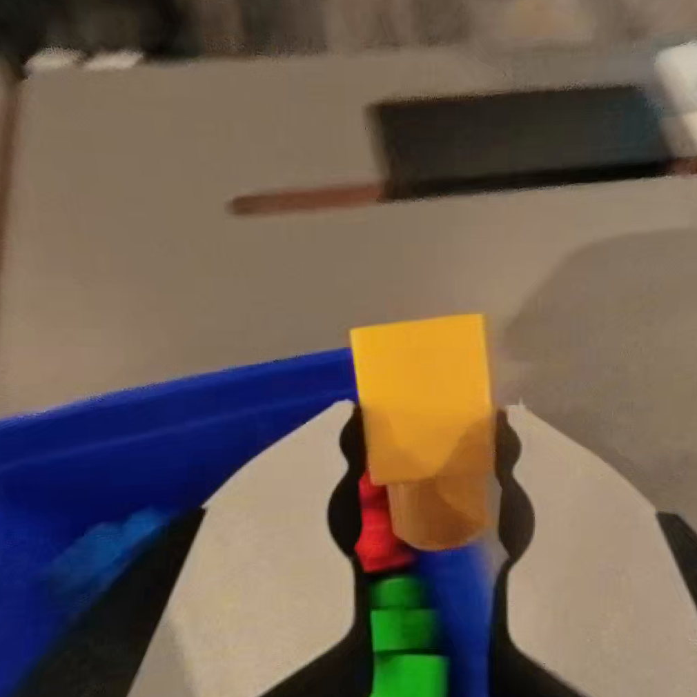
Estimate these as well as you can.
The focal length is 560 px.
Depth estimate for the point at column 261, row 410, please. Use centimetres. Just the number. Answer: 26.6
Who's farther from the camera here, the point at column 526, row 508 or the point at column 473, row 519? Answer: point at column 473, row 519
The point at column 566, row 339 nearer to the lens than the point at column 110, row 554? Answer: no
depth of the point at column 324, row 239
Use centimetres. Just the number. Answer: 43.2
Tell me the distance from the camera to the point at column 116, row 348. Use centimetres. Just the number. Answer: 38.5
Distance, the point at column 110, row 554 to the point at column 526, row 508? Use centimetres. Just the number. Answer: 24.8
